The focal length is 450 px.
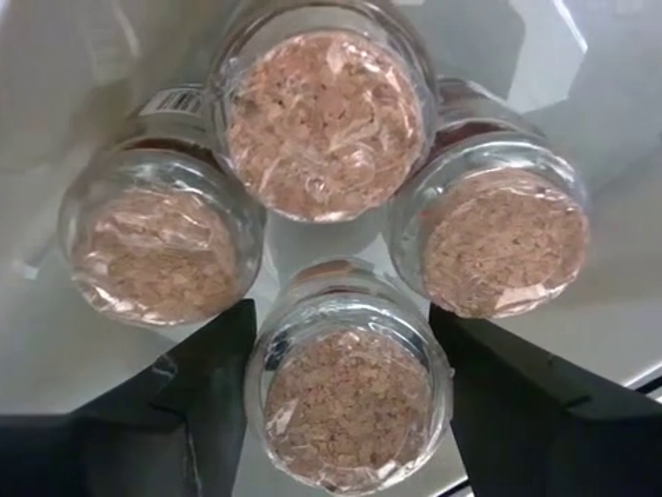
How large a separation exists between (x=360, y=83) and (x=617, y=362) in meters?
0.097

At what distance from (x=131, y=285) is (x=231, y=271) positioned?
0.018 metres

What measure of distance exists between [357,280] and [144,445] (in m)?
0.057

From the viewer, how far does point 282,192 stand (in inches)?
2.76

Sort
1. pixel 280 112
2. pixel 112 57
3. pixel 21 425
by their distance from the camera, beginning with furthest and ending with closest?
pixel 112 57
pixel 280 112
pixel 21 425

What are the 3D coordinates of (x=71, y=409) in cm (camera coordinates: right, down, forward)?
(-8.9, 5.5, 14.9)

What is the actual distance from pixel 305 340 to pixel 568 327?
0.086 metres

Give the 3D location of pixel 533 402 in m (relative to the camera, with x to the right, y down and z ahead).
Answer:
(0.030, 0.023, 0.069)

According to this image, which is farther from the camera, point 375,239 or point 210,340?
point 375,239

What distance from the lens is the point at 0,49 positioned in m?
0.113

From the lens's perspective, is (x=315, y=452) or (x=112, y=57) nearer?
(x=315, y=452)

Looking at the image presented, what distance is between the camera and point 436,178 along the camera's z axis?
75 millimetres

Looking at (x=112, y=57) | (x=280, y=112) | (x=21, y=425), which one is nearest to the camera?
(x=21, y=425)

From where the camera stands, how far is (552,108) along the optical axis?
0.409ft

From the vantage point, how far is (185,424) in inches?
2.15

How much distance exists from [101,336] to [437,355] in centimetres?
11.6

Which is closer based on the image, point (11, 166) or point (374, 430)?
point (374, 430)

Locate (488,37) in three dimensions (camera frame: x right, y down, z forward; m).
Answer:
(0.040, -0.053, 0.114)

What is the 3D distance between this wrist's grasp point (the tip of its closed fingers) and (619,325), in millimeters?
69

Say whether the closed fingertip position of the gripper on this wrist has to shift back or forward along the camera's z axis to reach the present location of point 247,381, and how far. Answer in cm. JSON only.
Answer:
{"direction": "back", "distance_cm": 2.8}

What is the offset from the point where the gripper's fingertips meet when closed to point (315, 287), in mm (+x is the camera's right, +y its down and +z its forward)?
(-9, -10, -18)

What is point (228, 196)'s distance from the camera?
7.5cm

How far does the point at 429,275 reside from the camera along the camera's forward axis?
7.8cm

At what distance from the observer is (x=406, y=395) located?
7.8 cm

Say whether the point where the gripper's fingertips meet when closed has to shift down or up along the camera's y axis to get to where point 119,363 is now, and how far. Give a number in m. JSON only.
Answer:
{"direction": "down", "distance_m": 0.021}

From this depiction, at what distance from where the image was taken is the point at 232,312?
9.1cm
